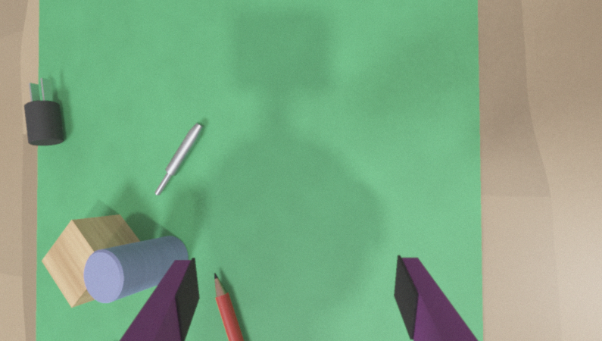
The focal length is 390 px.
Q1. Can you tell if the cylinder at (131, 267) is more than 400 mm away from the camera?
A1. no

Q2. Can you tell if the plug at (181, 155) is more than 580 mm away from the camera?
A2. no

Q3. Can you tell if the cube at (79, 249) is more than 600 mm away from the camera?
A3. no

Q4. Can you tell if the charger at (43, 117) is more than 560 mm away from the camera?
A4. no

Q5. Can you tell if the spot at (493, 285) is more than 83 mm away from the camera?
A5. yes

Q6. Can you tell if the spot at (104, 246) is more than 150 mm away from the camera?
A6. yes

